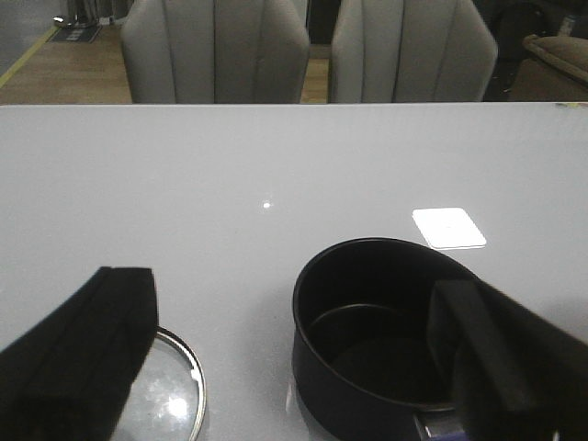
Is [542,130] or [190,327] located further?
[542,130]

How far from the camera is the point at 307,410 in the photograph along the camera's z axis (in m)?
0.375

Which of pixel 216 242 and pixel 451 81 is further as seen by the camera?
pixel 451 81

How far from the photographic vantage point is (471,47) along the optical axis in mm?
1250

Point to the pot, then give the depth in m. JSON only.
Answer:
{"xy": [381, 340], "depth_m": 0.430}

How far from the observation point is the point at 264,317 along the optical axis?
448mm

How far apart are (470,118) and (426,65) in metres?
0.502

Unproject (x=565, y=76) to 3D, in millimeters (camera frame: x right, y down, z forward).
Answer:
(924, -421, 1551)

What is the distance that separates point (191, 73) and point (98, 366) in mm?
1273

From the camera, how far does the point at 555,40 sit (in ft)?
5.318

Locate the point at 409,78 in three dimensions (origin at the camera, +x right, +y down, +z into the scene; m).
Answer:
(0.340, -0.360, 1.341)

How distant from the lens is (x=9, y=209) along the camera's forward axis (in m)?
0.559

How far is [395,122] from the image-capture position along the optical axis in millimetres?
840

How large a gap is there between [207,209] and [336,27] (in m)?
0.803

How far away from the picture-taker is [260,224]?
57.0 cm

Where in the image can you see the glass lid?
[175,394]

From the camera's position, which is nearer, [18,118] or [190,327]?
[190,327]

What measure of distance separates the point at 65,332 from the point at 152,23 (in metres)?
1.201

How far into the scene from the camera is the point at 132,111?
0.793 m
